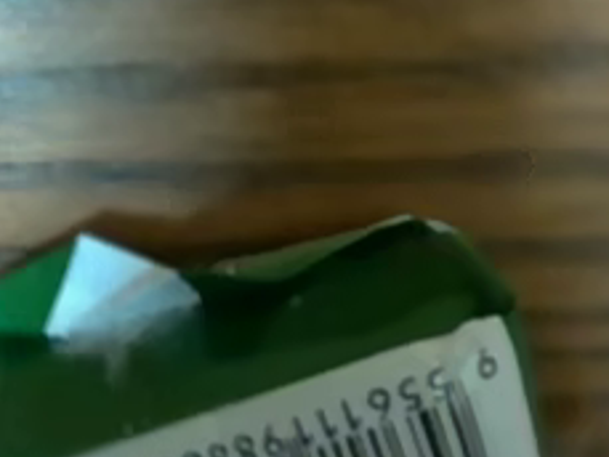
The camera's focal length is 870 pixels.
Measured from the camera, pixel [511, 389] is 6.4 cm away.
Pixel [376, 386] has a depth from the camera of 6.2 cm.
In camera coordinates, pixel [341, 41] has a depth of 7.7 cm.
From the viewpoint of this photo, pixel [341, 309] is 7.0 cm away.
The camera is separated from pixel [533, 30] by 7.8 cm.
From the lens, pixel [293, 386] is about 6.2 cm away.
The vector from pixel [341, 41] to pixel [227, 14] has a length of 1.0 cm.
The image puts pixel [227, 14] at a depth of 7.4 cm.
